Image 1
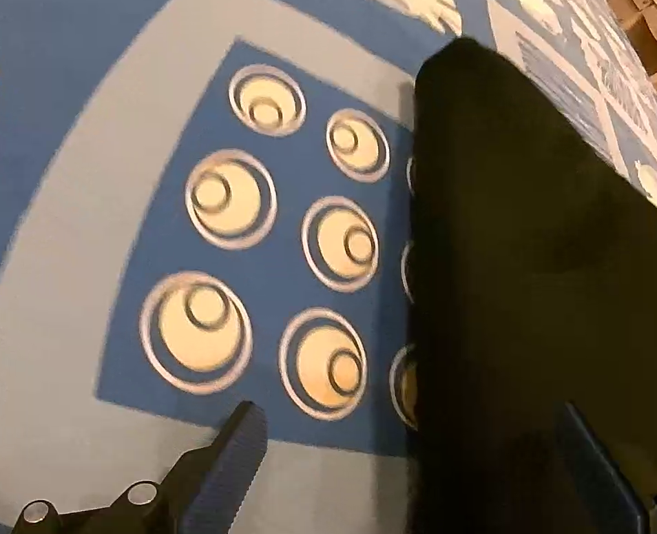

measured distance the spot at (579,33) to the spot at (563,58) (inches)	9
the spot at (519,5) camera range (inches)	16
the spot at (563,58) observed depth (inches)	16
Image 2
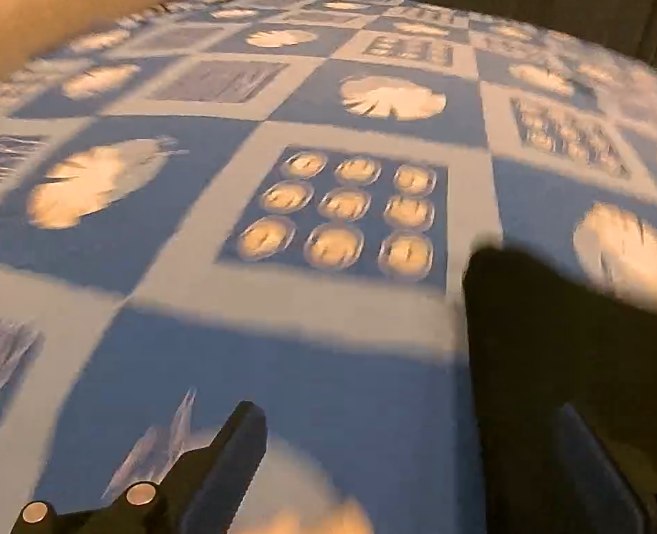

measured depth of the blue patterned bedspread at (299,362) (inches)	8
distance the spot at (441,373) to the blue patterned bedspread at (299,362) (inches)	3
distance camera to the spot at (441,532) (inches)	6
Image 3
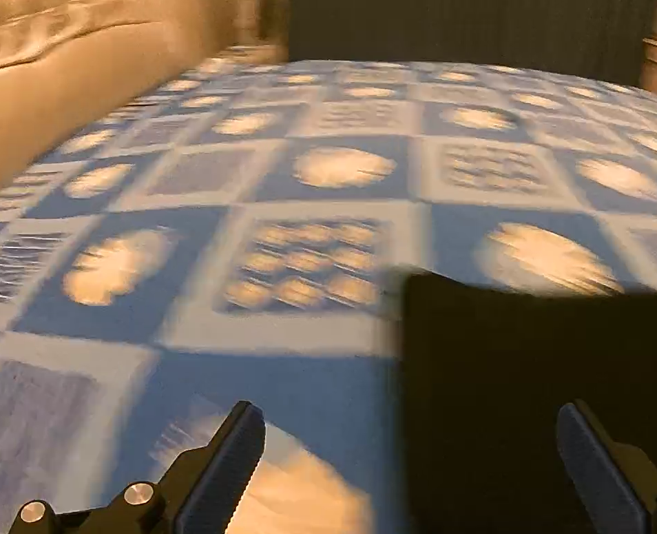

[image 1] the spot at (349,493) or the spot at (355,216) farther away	spot at (355,216)
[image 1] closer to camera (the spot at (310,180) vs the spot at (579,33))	spot at (310,180)
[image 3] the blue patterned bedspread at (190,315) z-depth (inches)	14
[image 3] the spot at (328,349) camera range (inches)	12
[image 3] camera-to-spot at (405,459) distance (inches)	8
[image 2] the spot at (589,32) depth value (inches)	81
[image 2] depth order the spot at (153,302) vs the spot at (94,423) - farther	spot at (153,302)
